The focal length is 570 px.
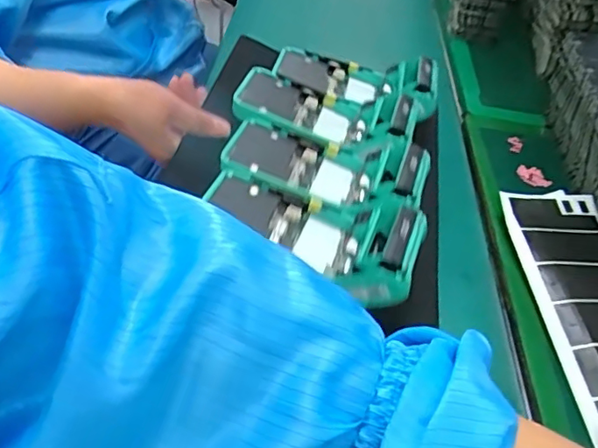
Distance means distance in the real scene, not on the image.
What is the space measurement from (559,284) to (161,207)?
34.3 cm

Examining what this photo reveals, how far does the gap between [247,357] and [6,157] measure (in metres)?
0.121

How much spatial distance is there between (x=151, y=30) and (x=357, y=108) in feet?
1.248

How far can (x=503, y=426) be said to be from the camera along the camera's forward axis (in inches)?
8.90

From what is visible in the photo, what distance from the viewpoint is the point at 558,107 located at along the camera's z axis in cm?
64.9

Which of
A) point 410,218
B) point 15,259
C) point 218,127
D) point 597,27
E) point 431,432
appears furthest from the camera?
point 597,27

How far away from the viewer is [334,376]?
241 millimetres

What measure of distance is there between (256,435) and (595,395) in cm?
28.4

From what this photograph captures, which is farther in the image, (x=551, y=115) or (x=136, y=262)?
(x=551, y=115)

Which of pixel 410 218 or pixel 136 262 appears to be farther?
pixel 410 218

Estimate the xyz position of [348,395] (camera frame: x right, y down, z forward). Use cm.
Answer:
(2.1, 7.4, 24.4)

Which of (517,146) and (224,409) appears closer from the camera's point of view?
(224,409)

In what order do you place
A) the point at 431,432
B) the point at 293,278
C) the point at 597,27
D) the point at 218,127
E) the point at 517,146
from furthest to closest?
the point at 597,27
the point at 517,146
the point at 218,127
the point at 293,278
the point at 431,432

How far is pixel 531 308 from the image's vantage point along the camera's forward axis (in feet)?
1.527

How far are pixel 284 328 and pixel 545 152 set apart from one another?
0.523 meters

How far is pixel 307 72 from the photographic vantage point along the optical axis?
25.56 inches

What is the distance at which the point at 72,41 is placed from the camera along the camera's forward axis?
0.728 meters

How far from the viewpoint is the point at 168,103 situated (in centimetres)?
50.5

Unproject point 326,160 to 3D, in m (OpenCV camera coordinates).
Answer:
(0.026, -0.060, 0.537)

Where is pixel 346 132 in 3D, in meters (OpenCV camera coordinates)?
(0.048, -0.094, 0.582)

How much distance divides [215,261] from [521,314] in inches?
12.61

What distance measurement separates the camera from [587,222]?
0.527 metres

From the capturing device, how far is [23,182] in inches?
7.69
